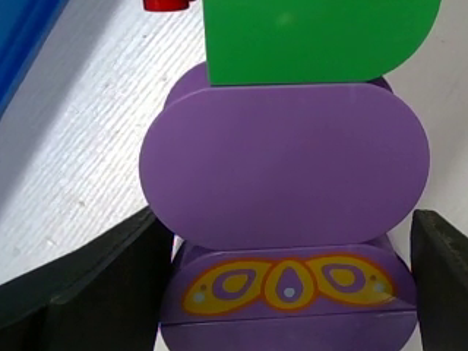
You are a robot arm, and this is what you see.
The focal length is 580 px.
[request] What is the maximum extent of the purple oval lego at <297, 165>?
[reply] Roughly 6.2 centimeters.
[request] Estimate the distance between the camera and the long green plastic brick at <268, 35>.
[reply] I'd estimate 11.2 centimeters.
